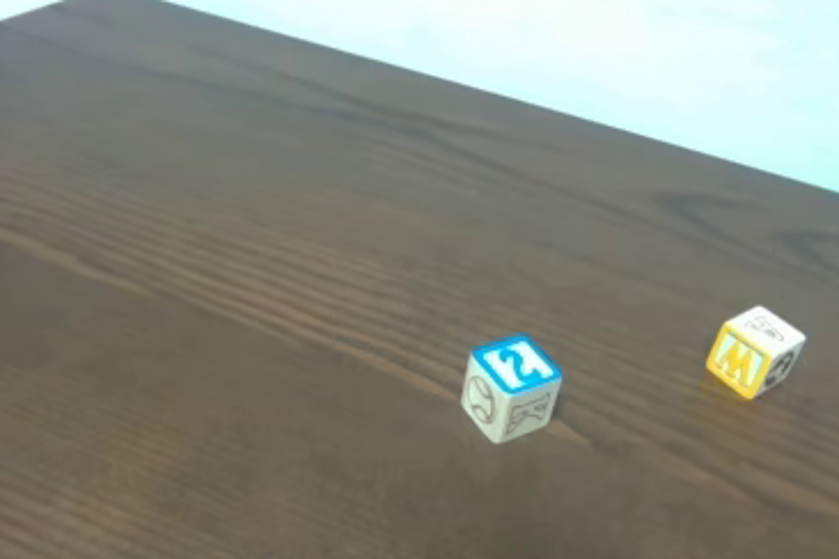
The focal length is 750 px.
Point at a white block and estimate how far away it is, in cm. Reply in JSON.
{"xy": [757, 344], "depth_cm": 35.2}
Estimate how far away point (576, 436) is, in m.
0.33
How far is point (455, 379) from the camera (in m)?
0.34
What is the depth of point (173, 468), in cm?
28.1
